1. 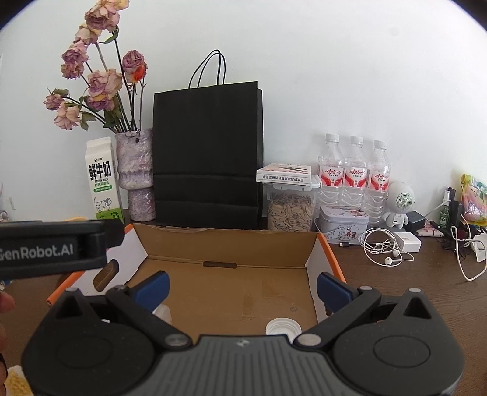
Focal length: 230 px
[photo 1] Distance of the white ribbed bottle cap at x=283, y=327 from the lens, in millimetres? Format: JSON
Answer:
{"answer_mm": 240}
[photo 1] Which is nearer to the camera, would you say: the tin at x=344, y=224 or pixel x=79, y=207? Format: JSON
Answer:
{"answer": "tin at x=344, y=224"}
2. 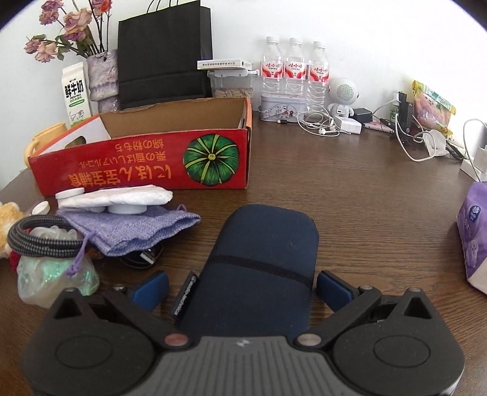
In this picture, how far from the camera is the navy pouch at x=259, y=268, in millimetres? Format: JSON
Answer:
{"answer_mm": 131}
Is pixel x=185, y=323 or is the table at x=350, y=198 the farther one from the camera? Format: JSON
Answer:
{"answer": "table at x=350, y=198"}
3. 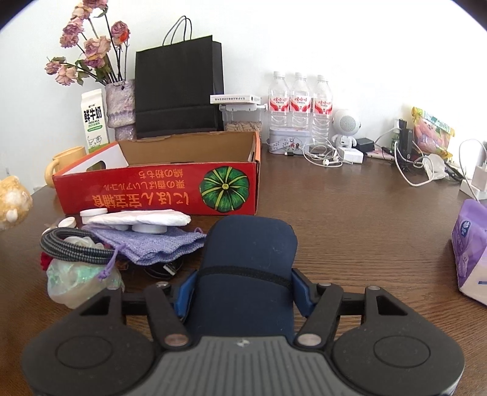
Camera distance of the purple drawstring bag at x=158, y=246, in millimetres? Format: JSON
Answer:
{"answer_mm": 174}
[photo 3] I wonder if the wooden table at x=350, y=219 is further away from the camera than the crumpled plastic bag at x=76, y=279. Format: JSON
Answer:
{"answer": true}
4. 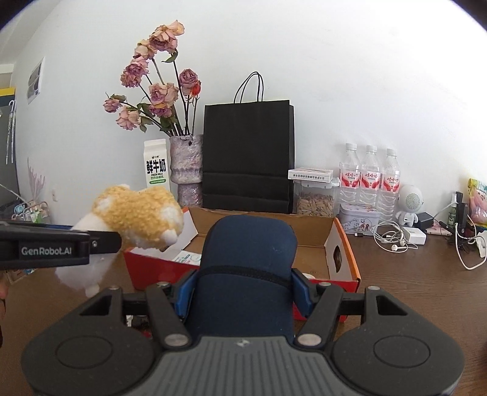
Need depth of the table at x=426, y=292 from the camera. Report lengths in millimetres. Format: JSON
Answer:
{"answer_mm": 281}
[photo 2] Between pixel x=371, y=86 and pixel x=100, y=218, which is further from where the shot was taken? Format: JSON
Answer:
{"answer": "pixel x=371, y=86"}
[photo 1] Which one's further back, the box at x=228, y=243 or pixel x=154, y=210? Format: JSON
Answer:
{"answer": "pixel x=154, y=210"}
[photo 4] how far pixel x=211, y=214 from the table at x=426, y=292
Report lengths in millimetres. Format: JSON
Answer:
{"answer_mm": 465}
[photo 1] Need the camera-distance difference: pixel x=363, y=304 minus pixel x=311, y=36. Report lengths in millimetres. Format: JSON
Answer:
{"answer_mm": -337}
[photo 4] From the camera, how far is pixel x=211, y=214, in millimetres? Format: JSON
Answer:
{"answer_mm": 498}
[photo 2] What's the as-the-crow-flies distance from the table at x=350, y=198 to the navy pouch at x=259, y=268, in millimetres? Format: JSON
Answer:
{"answer_mm": 170}
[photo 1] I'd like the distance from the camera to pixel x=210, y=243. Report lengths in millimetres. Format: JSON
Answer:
{"answer_mm": 370}
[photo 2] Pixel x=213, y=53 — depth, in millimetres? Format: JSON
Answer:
{"answer_mm": 509}
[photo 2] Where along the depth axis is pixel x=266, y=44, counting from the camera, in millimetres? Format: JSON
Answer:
{"answer_mm": 482}
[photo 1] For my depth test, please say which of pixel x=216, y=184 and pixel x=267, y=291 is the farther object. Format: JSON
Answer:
{"answer": "pixel x=216, y=184"}
